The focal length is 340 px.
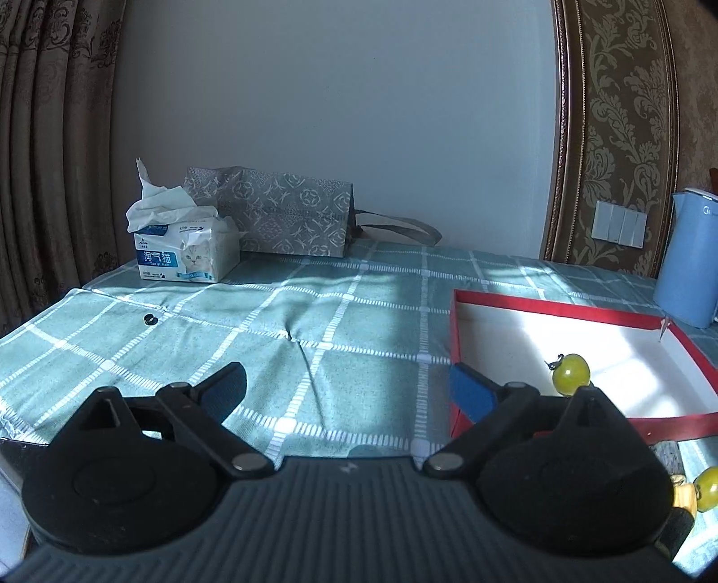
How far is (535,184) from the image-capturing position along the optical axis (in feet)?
2.134

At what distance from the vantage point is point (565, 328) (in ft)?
1.052

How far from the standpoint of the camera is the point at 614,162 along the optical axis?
1.820ft

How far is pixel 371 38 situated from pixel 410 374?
2.459ft

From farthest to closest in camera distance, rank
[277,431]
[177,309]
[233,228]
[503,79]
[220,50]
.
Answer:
[220,50] → [503,79] → [233,228] → [177,309] → [277,431]

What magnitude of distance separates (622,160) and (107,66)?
148.9 centimetres

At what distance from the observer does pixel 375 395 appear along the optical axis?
24.2cm

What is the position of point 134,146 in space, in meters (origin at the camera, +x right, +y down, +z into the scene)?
(-0.673, -0.433, 0.827)

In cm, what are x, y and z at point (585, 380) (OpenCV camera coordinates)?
(19.2, 7.8, 21.5)

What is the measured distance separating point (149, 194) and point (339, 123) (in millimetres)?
486

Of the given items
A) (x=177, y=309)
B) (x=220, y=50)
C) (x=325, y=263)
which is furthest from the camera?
(x=220, y=50)

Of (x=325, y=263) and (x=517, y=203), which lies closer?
(x=325, y=263)

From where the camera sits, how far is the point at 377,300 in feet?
1.320

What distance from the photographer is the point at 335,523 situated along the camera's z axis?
45 millimetres

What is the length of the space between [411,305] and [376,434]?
0.691 feet

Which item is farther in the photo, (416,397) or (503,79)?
(503,79)

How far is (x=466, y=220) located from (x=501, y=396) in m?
0.685

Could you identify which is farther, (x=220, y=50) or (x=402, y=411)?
(x=220, y=50)

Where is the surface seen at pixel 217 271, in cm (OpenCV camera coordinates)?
(-17.4, -1.7, 41.7)

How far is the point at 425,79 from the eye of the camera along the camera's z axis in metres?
0.641

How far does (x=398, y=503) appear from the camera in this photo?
0.049 metres

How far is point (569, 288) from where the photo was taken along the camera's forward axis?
1.536ft

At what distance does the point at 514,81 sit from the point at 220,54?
0.751 meters
